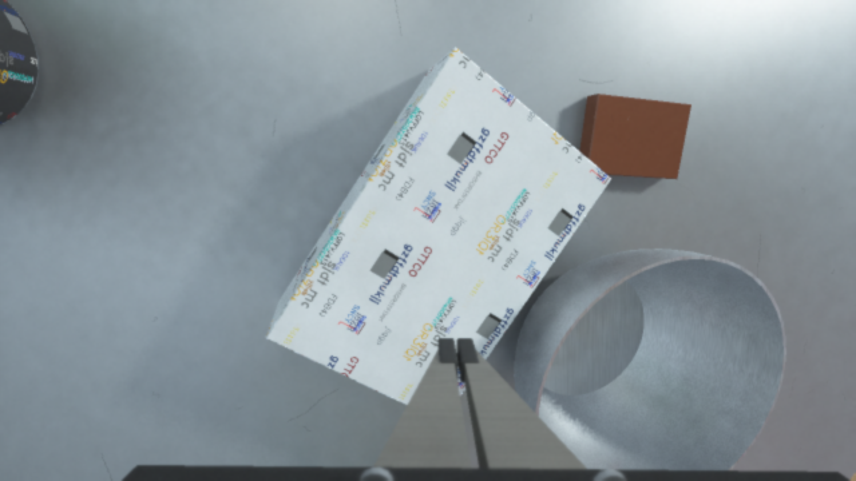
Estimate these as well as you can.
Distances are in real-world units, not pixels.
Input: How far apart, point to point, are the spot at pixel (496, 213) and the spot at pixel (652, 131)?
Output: 0.140 m.
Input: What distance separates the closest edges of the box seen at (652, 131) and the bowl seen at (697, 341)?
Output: 0.052 m.
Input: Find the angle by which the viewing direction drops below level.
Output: 72 deg.
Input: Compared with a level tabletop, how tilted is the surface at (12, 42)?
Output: 90 deg.
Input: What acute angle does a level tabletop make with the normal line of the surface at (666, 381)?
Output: 30 deg.
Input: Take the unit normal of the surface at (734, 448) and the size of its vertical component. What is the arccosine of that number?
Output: 87 deg.
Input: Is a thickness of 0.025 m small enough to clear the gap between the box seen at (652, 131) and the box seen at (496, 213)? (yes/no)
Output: No.
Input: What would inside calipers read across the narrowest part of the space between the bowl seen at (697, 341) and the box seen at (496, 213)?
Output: 0.013 m.
